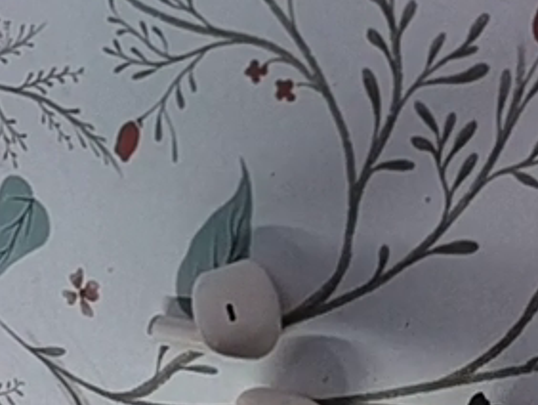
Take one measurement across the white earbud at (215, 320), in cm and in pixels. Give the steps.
Actual size ≈ 1.4 cm
Edges: (215, 270), (215, 350)
Size in the image = 350 − 270 = 80 px
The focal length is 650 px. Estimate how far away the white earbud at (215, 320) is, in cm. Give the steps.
Depth = focal length × actual size ÷ size in the image = 650 × 1.4 ÷ 80 = 11.4 cm
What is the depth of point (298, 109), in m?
0.11
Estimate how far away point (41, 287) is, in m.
0.14
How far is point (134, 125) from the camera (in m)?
0.13
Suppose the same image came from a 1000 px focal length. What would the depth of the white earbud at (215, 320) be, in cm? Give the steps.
Depth = focal length × actual size ÷ size in the image = 1000 × 1.4 ÷ 80 = 17.5 cm
